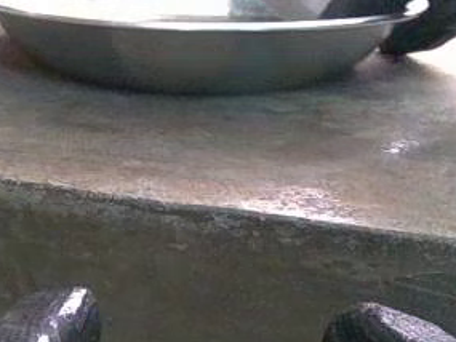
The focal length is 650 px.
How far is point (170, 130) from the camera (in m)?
0.21
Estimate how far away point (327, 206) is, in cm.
15.8
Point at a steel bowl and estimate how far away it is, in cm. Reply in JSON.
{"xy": [122, 31], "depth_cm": 22.2}
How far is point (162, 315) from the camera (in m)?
0.17
